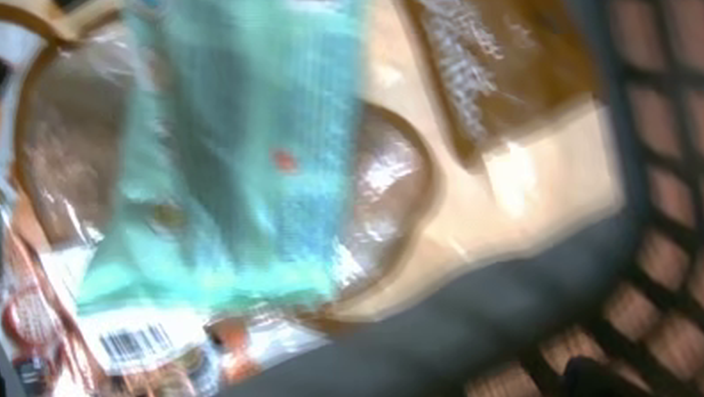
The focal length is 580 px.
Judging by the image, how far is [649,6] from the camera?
0.663ft

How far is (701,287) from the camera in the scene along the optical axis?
9.31 inches

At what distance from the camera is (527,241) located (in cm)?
25.1

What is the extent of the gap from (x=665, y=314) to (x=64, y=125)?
0.232m

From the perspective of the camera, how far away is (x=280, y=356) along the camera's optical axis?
24.2 cm

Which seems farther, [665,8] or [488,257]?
[488,257]

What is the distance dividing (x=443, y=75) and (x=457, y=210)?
53mm

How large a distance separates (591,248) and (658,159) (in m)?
0.048

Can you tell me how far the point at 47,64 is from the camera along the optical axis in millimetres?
158

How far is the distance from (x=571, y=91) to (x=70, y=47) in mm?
174

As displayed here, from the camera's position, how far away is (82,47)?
160 millimetres

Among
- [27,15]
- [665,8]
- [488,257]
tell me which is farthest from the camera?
[488,257]

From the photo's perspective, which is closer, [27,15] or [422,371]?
[27,15]

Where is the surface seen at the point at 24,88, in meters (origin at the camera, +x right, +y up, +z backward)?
(-0.097, 0.033, -0.158)

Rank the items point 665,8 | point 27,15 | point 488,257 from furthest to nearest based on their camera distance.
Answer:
point 488,257, point 665,8, point 27,15

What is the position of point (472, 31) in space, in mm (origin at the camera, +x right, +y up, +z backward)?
(41, 58, -206)

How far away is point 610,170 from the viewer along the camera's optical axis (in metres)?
0.246

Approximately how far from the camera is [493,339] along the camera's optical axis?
10.38 inches

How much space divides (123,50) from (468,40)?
11.6cm

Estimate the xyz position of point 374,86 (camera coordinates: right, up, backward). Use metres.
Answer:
(0.007, 0.038, -0.200)

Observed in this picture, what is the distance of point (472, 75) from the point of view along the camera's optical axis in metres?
0.209

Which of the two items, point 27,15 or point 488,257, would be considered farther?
point 488,257

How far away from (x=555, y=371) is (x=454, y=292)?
51mm
